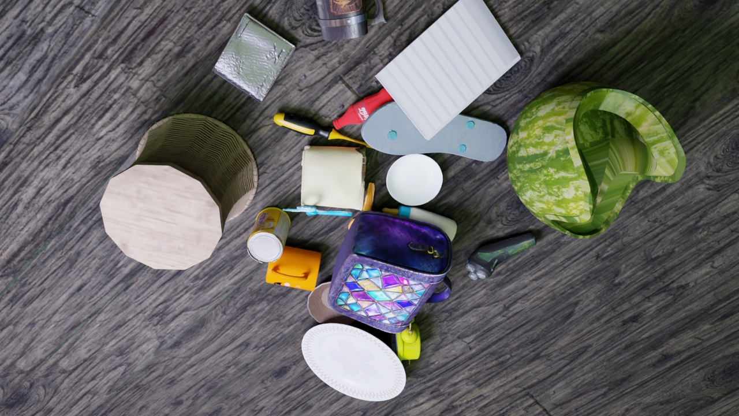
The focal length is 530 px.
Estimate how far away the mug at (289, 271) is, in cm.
103.1
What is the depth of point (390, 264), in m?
0.934
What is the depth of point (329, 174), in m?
0.922
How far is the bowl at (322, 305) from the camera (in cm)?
111.4
